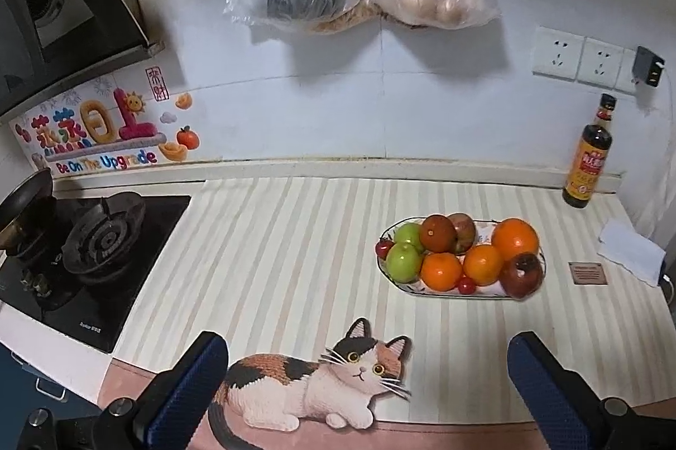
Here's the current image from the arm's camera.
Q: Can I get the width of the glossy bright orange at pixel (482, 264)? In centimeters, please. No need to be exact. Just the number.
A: 6
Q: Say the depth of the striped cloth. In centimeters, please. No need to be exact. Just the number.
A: 57
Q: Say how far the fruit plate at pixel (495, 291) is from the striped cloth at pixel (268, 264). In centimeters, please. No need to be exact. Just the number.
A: 38
